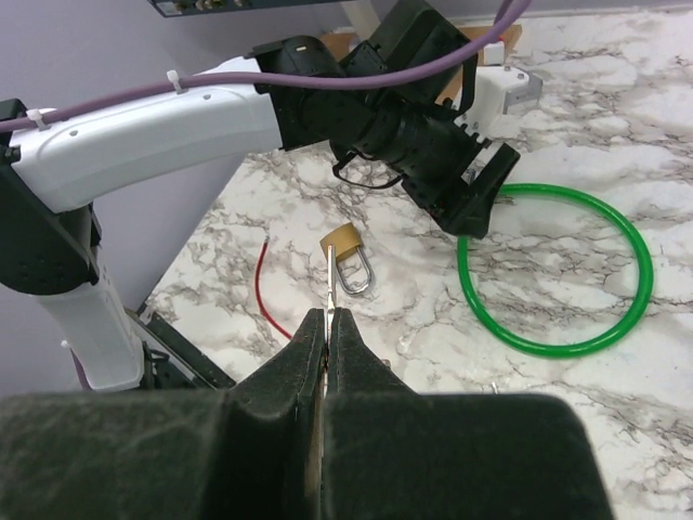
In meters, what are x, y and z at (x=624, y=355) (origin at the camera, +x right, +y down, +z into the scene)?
(0.260, 0.088, 0.398)

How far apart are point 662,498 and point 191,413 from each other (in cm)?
44.4

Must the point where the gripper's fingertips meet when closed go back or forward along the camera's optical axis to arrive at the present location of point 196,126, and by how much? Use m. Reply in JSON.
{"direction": "forward", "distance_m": 0.148}

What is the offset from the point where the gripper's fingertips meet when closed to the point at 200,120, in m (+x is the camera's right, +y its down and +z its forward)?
(-0.098, -0.118, 0.146)

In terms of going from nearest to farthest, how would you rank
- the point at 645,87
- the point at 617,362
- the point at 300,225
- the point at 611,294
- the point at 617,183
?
the point at 617,362
the point at 611,294
the point at 617,183
the point at 645,87
the point at 300,225

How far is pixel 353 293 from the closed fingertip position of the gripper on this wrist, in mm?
428

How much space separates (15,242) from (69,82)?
18.78 inches

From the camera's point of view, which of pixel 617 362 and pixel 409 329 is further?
pixel 409 329

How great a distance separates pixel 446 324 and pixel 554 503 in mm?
479

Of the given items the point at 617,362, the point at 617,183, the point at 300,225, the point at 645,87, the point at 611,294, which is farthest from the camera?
the point at 300,225

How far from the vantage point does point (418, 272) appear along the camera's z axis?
547mm

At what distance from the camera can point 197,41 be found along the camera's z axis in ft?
2.520

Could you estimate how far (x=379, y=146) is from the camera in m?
0.355

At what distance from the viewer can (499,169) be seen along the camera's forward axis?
0.397m

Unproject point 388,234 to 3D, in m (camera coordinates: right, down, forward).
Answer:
(0.054, -0.039, 0.597)

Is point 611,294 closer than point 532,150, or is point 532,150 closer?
point 611,294

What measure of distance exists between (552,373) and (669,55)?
42.4cm

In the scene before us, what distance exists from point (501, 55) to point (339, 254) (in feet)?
1.046

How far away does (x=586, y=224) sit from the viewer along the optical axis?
471mm

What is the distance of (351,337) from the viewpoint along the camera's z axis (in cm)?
11.2

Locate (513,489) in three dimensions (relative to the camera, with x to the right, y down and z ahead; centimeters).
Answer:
(1.2, 1.6, 3.0)

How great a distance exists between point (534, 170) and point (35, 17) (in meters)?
0.719

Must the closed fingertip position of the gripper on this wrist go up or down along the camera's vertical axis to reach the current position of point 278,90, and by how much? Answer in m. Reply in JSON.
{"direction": "up", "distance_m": 0.139}

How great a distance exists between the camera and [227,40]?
80.7cm

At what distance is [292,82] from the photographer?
290mm

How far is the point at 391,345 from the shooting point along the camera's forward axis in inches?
20.35

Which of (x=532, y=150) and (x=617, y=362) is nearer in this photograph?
(x=617, y=362)
